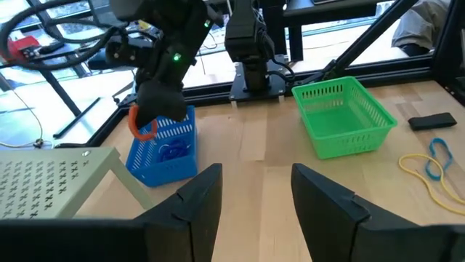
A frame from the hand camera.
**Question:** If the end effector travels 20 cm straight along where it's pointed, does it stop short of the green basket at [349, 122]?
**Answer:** yes

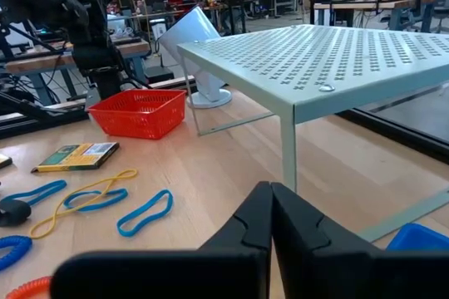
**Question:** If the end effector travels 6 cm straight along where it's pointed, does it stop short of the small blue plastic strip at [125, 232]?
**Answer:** yes

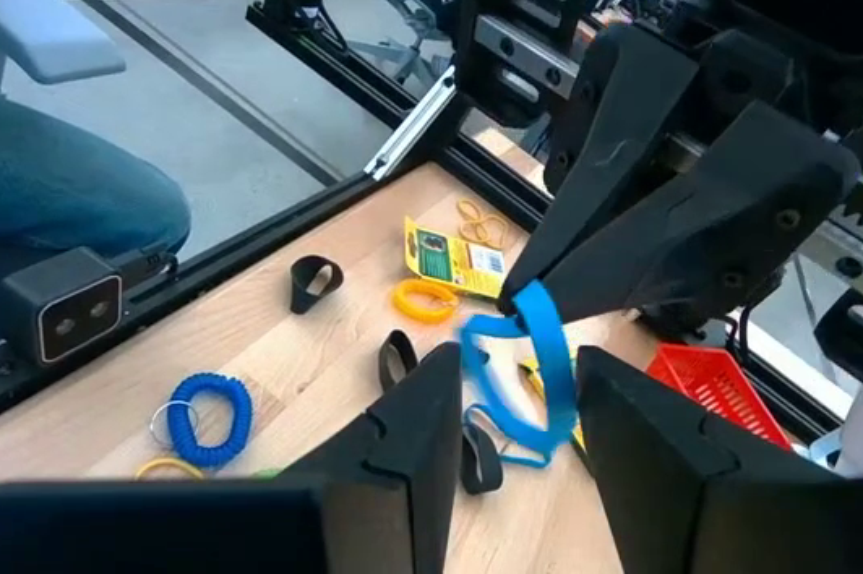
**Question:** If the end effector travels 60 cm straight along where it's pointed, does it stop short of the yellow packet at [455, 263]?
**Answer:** no

